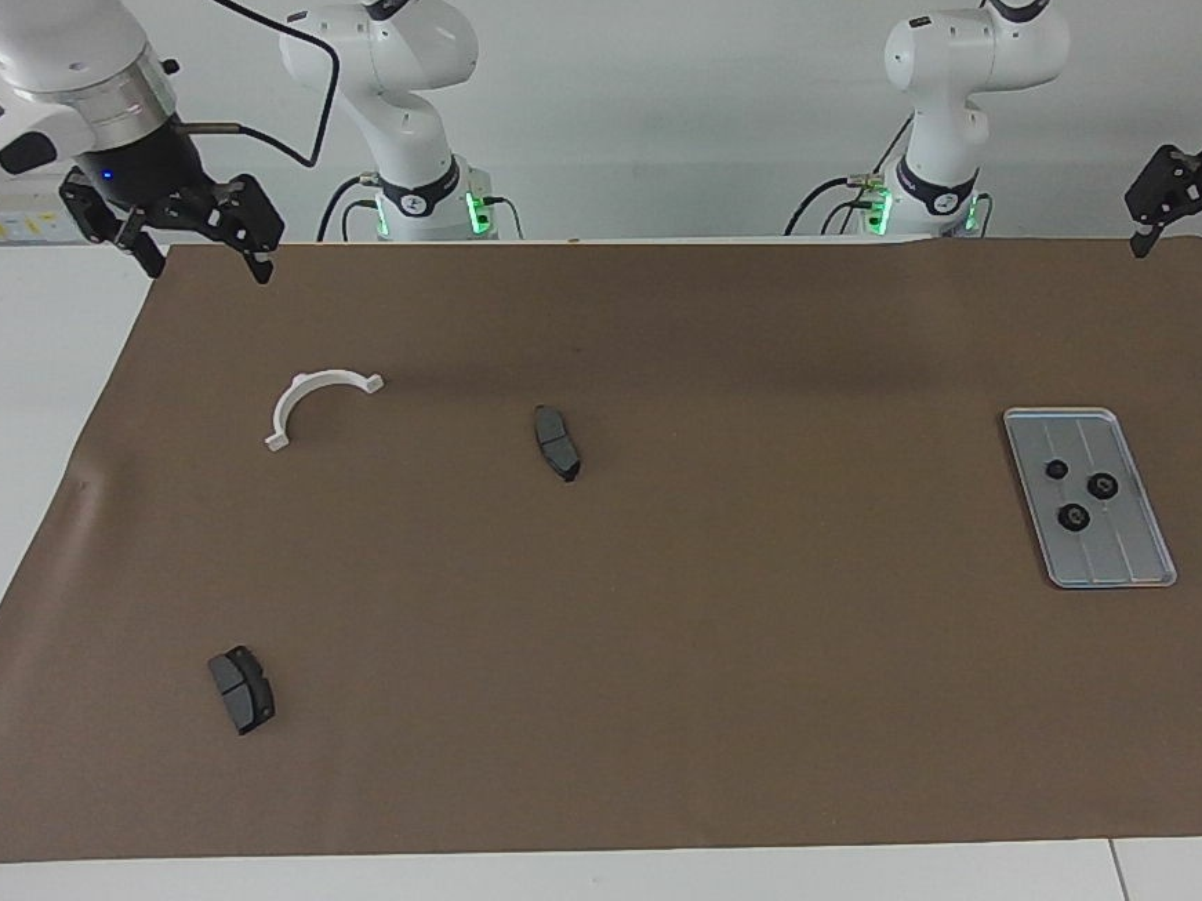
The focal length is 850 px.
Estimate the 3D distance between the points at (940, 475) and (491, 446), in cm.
54.6
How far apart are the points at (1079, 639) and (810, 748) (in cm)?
31.6
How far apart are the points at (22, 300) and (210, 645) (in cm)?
63.0
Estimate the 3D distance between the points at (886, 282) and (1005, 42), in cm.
34.3
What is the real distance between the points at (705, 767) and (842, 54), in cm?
140.1
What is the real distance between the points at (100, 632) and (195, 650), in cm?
10.5
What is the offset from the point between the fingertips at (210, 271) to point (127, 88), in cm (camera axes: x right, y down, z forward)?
4.7, -8.9, -17.8
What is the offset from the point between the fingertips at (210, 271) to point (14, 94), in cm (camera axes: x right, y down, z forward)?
-1.2, -7.9, -19.6
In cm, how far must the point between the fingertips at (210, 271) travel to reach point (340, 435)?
35.3
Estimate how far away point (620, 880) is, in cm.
76.8
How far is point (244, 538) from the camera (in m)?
0.954
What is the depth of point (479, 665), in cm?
87.8
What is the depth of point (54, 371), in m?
1.086
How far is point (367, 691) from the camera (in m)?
0.858
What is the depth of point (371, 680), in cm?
86.4
